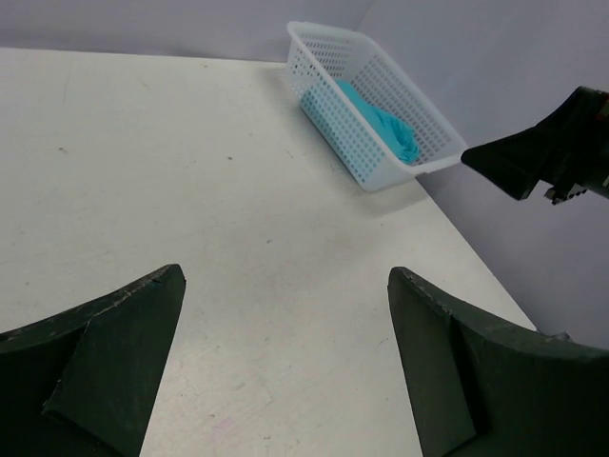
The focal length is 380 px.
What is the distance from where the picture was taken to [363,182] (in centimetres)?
62.8

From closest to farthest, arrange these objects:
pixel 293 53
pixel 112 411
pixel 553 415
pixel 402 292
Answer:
pixel 553 415 → pixel 112 411 → pixel 402 292 → pixel 293 53

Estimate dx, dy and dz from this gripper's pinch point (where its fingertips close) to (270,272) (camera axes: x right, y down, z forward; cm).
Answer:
(-2.7, 3.3, 30.9)

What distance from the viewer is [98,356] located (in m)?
0.088

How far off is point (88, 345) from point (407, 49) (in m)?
0.826

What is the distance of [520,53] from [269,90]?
43.4cm

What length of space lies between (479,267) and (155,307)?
0.688 m

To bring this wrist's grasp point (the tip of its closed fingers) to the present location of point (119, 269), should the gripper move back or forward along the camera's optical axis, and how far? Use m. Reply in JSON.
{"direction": "forward", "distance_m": 0.223}

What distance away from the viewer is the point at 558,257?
0.668 meters

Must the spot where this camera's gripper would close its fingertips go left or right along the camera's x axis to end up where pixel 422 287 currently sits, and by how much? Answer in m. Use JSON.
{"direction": "right", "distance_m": 0.044}

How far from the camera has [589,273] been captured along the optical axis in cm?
64.3

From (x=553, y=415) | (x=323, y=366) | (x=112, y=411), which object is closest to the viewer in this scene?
(x=553, y=415)

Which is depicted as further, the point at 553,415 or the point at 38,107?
the point at 38,107

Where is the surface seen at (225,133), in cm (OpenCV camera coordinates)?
(-10.8, -14.7, 55.7)

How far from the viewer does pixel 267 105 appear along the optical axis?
2.133ft

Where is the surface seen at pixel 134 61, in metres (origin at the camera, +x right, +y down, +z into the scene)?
(-0.241, -0.253, 0.548)

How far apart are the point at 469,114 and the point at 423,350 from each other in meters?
0.714

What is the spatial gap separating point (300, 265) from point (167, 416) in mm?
234

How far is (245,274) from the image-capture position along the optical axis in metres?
0.441

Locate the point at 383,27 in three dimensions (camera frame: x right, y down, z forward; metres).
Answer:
(0.181, -0.428, 0.775)

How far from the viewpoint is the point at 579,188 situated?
324 millimetres

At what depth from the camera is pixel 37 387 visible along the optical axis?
6.8 cm

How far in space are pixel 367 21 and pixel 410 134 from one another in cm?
27.0

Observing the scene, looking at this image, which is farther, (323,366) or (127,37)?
(127,37)

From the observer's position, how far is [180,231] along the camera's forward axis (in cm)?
43.0

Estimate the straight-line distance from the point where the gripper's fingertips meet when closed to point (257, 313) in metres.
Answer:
0.283

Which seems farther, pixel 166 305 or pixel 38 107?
pixel 38 107
